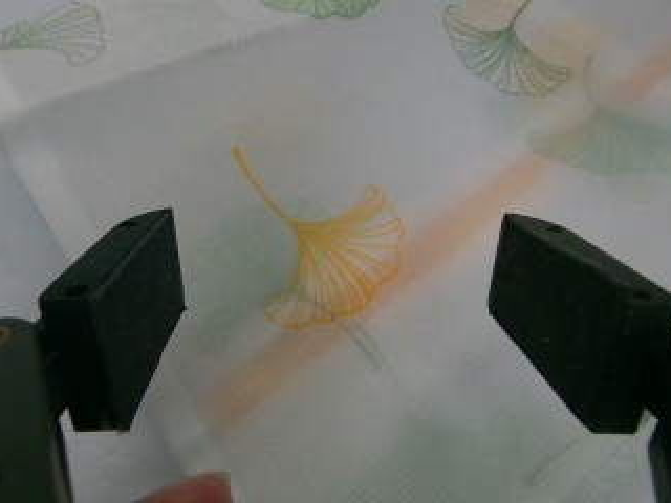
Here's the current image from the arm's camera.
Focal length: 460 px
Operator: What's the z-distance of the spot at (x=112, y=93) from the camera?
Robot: 13.5 cm
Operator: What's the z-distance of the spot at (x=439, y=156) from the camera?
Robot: 17.2 cm
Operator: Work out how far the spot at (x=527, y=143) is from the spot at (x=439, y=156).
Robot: 3.4 cm
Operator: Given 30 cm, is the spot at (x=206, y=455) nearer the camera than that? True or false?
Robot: true
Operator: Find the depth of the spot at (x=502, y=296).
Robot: 10.0 cm
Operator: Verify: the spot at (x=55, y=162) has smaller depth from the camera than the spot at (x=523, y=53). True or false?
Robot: true
